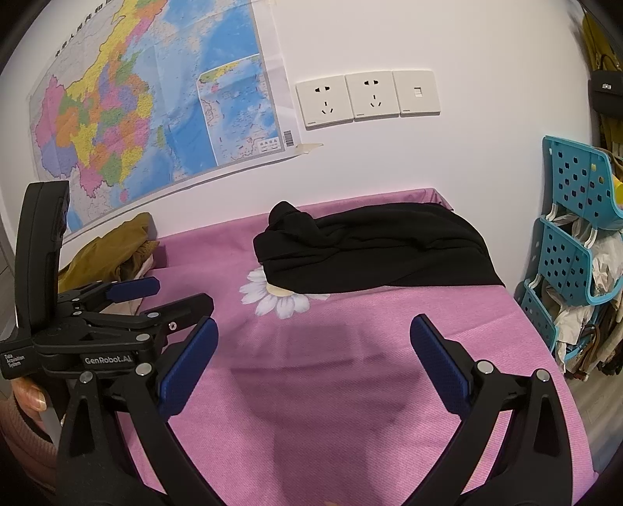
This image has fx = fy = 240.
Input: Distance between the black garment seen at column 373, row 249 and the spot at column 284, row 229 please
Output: 0.120m.
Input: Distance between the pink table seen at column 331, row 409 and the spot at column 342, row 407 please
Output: 0.008m.
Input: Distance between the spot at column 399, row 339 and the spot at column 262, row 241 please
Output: 0.218m.
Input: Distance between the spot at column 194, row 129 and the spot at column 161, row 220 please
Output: 0.221m.
